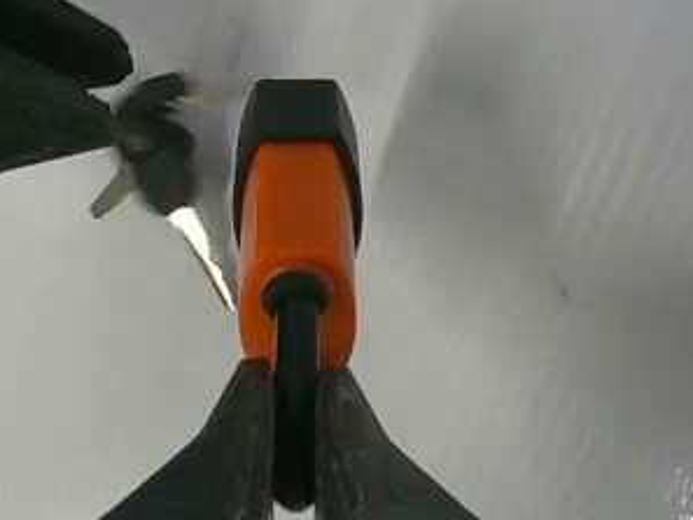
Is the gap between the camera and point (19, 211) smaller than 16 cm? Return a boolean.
False
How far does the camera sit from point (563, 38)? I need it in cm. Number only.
19.8
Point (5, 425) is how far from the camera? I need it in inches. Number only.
12.6
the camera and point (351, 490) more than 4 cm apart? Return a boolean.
True
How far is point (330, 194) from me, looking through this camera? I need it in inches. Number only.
5.9
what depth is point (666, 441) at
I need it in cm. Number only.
19.1
